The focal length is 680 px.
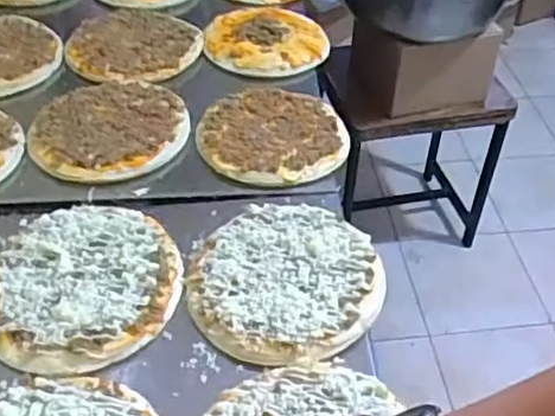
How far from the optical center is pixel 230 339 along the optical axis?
679 mm

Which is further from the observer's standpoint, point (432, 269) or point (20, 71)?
point (432, 269)

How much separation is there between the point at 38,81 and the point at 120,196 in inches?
11.59

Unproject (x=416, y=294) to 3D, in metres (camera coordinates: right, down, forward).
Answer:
(0.355, 0.220, 1.723)

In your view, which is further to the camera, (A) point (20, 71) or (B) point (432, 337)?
(B) point (432, 337)

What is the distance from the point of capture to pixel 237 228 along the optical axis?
774 mm

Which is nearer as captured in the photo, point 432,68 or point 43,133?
point 43,133

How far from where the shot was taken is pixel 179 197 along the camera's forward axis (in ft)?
2.869

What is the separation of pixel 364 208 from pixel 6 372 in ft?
4.171

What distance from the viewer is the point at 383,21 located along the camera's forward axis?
1.337 m

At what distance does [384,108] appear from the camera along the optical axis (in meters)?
1.509

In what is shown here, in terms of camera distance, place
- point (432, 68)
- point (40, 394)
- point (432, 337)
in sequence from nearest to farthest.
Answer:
point (40, 394) < point (432, 68) < point (432, 337)

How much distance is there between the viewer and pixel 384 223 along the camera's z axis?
1.870 meters

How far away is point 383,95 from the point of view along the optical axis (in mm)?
1478

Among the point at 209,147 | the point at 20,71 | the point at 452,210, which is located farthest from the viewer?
the point at 452,210

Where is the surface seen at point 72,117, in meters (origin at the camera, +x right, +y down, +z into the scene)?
(-0.283, -0.125, 0.961)

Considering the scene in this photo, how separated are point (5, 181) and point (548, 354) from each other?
4.261ft

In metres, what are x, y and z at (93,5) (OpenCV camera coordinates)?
(-0.331, -0.365, 1.242)

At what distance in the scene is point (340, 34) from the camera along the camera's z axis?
89.23 inches

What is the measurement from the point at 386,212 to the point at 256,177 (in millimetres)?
1047

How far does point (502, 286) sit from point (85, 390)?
4.391 ft

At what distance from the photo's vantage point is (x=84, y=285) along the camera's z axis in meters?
0.718

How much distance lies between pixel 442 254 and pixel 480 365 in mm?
335
